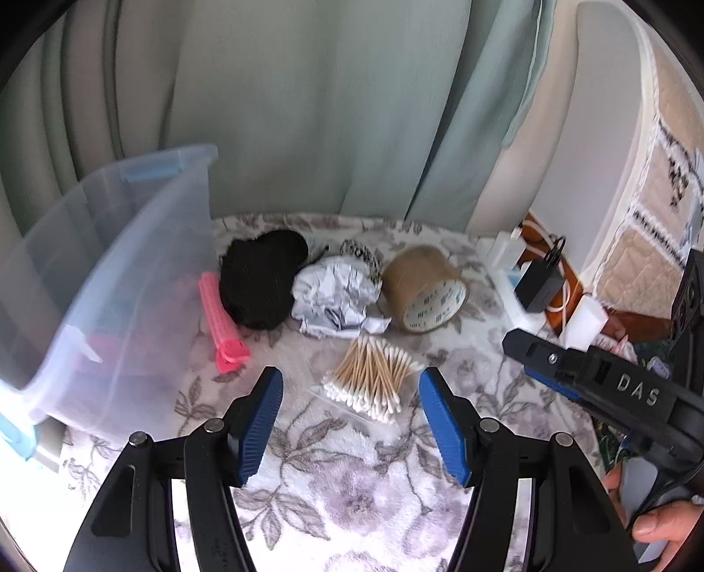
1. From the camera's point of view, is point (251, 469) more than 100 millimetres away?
no
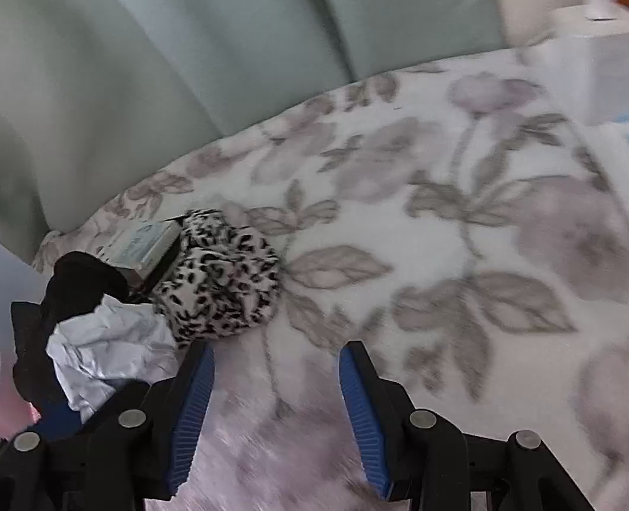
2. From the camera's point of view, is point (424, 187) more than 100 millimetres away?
yes
